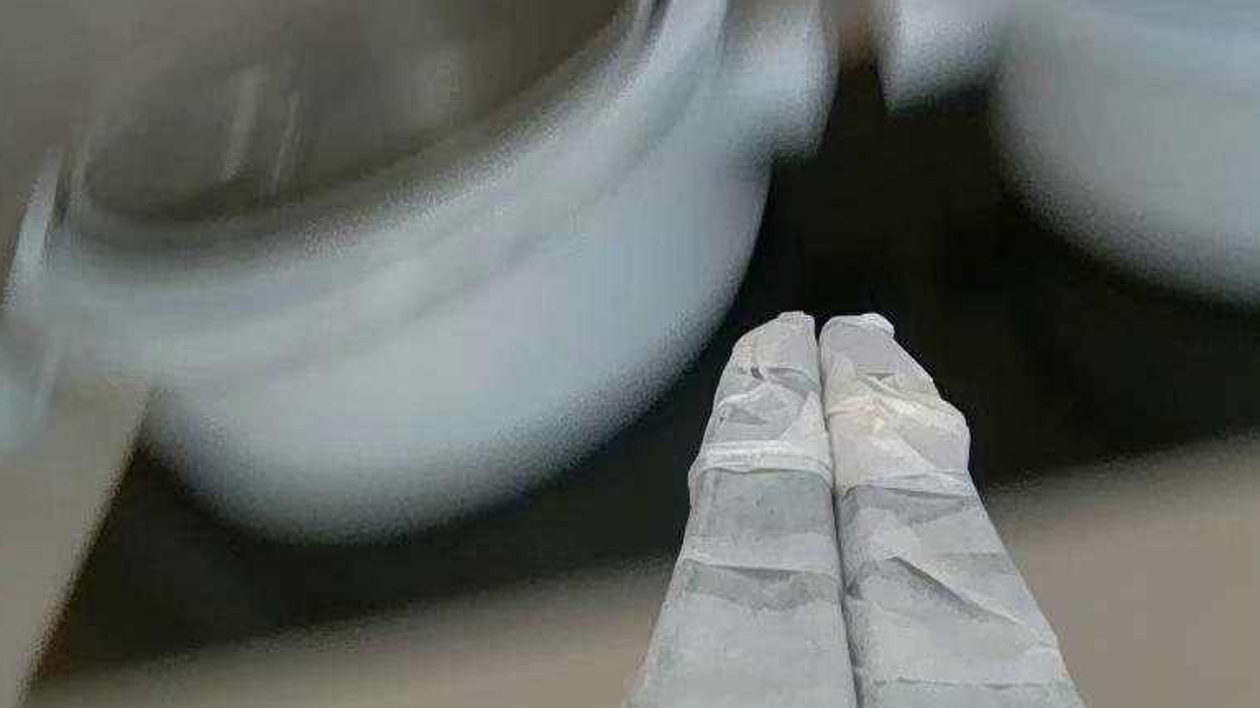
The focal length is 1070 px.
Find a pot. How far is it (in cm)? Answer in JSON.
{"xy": [401, 240], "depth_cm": 36.2}
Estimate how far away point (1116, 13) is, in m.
0.350
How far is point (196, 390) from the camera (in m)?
0.402
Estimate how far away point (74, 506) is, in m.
0.529
